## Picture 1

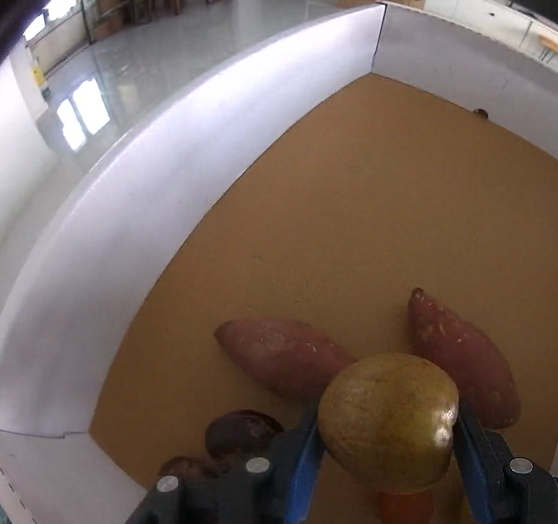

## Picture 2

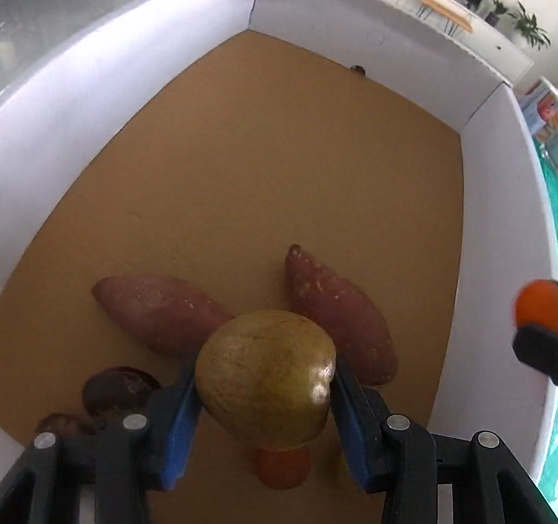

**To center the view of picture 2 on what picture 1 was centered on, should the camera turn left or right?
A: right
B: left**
B

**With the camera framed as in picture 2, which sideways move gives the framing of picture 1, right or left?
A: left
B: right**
A

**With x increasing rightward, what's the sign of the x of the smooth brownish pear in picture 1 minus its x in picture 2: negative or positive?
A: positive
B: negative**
A

